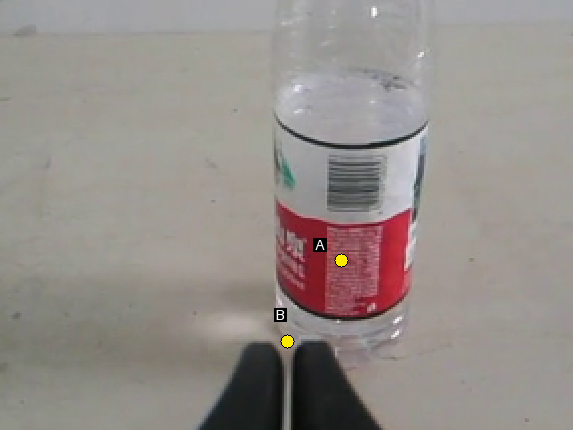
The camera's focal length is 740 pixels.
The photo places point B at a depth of 0.366 m.
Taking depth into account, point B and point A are 0.062 m apart.
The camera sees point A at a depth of 0.327 m.
